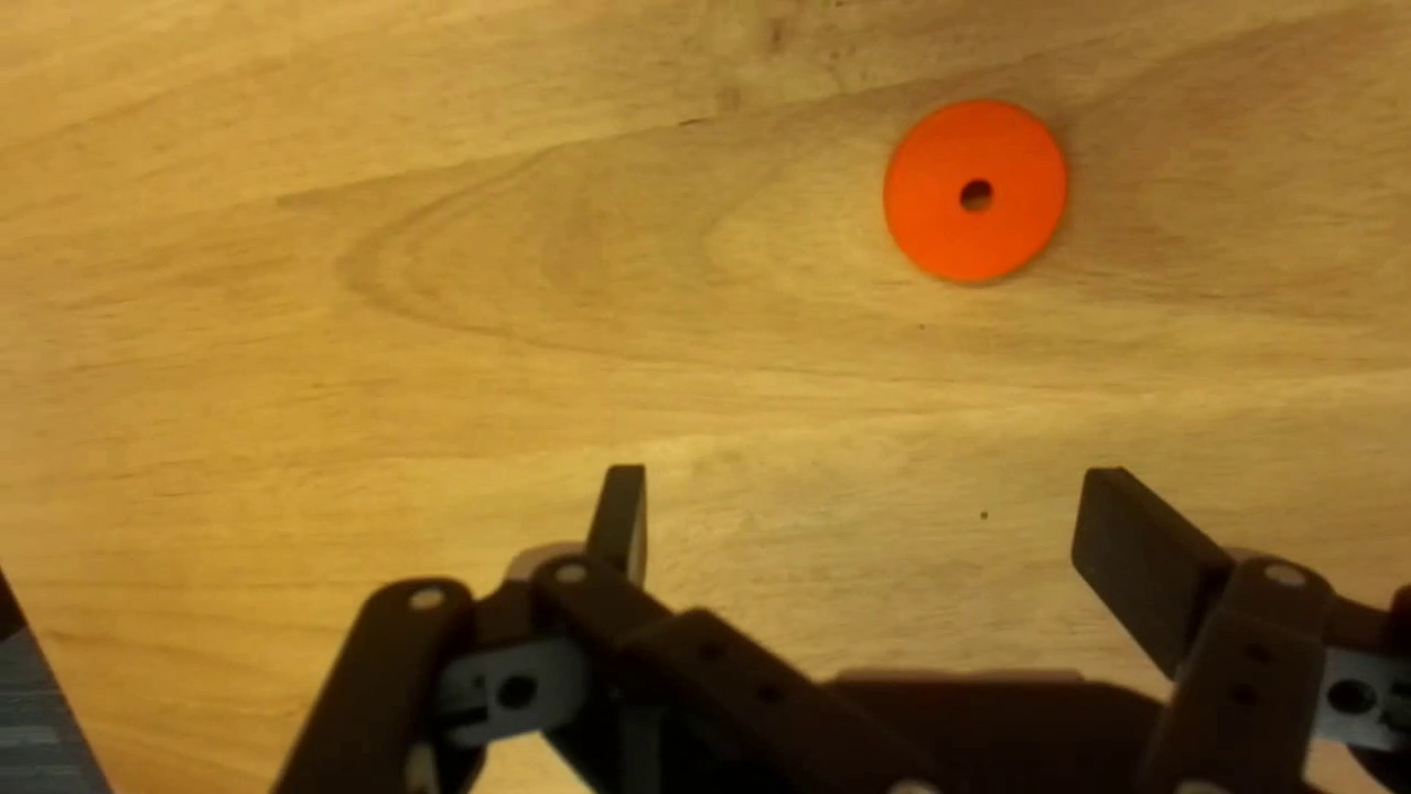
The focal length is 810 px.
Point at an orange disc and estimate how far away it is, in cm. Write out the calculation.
Location: (977, 172)
Opposite edges: (884, 191), (1066, 191)
Apparent span = 1066 - 884 = 182 px
True span ~ 3.6 cm
Depth = focal length * true span / apparent span = 810 * 3.6 / 182 = 16.0 cm
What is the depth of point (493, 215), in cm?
19.7
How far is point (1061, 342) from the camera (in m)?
0.186
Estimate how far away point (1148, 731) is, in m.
0.086
